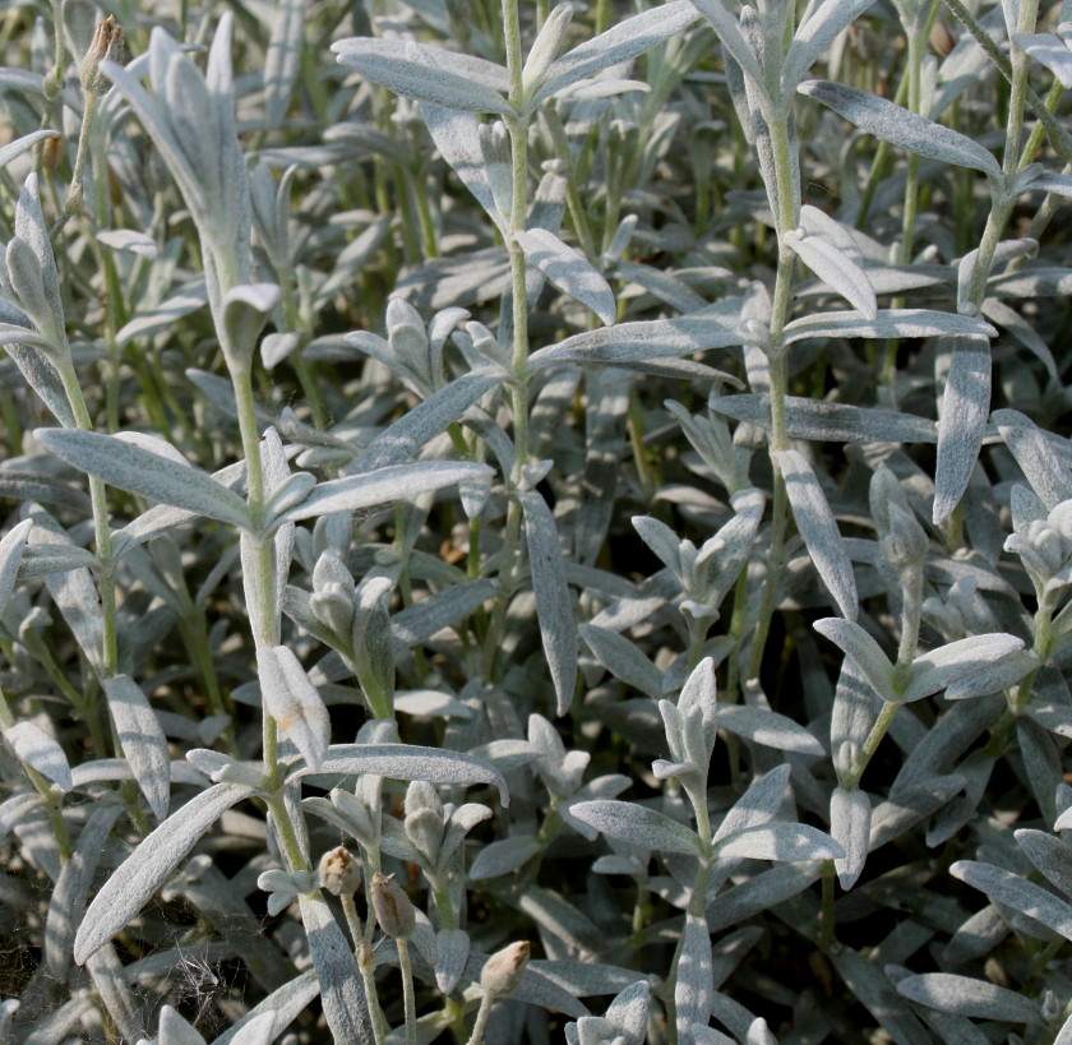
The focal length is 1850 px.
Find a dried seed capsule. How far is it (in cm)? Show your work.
Location: (104, 52)
Edge pixels: (91, 93), (114, 15)
Size in the image = √((114 − 91)² + (93 − 15)²) = 81 px
Physical size ≈ 1.0 cm
Distance = focal length × physical size ÷ size in the image = 1850 × 1.0 ÷ 81 = 22.8 cm
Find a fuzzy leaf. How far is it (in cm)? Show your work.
Location: (550, 597)
Edge pixels: (532, 490), (568, 710)
Size in the image = √((568 − 532)² + (710 − 490)²) = 223 px
Physical size ≈ 2.8 cm
Distance = focal length × physical size ÷ size in the image = 1850 × 2.8 ÷ 223 = 23.2 cm
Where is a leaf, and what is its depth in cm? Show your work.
Location: (830, 419)
Edge pixels: (707, 403), (937, 437)
Size in the image = √((937 − 707)² + (437 − 403)²) = 232 px
Physical size ≈ 3.0 cm
Distance = focal length × physical size ÷ size in the image = 1850 × 3.0 ÷ 232 = 23.9 cm
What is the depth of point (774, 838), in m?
0.207
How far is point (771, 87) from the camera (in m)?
0.208
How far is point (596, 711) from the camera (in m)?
0.259
